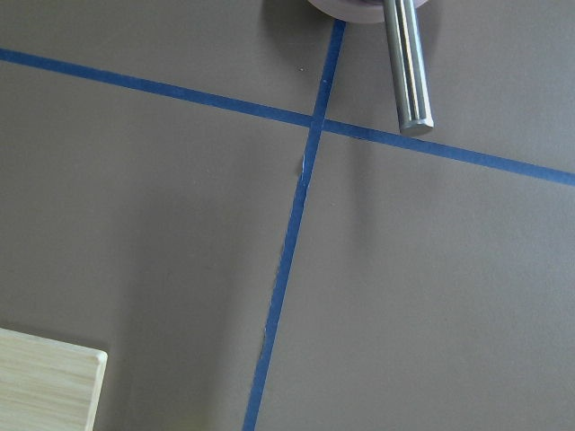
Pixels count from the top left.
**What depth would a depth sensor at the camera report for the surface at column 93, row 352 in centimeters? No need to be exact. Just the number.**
34

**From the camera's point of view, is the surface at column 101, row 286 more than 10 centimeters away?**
Yes.

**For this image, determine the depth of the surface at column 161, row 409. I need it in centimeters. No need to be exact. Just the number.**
35

